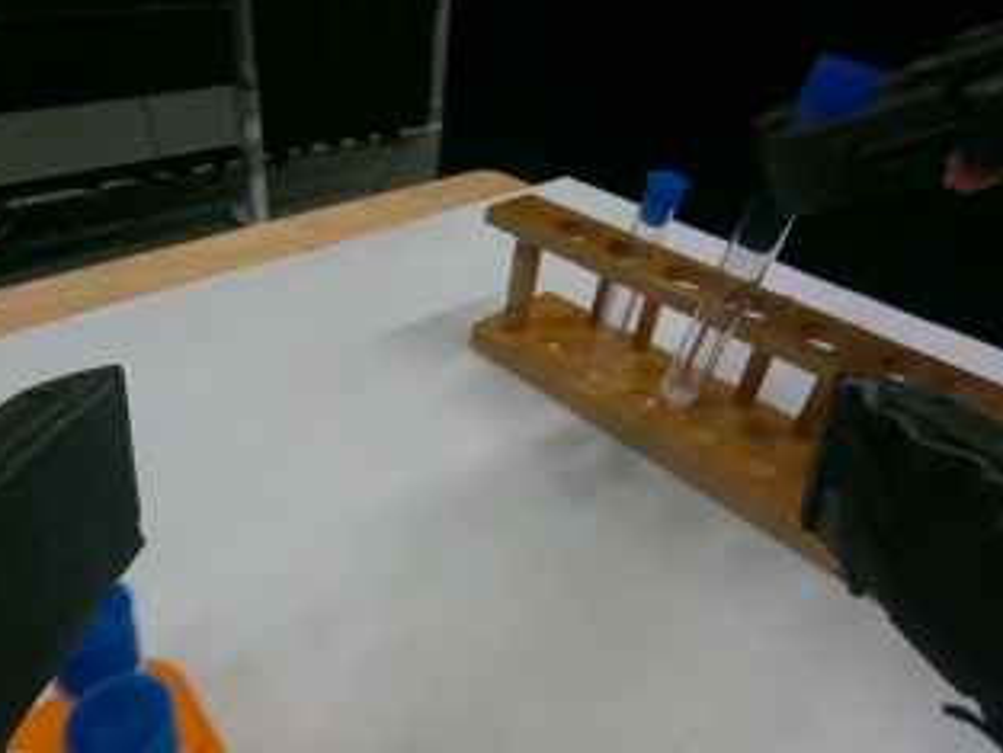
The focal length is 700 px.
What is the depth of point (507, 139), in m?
1.447
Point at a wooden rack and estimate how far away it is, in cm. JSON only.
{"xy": [732, 443], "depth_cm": 31.9}
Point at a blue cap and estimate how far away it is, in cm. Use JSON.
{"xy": [107, 712], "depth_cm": 10.8}
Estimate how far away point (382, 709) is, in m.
0.226
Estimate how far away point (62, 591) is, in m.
0.072
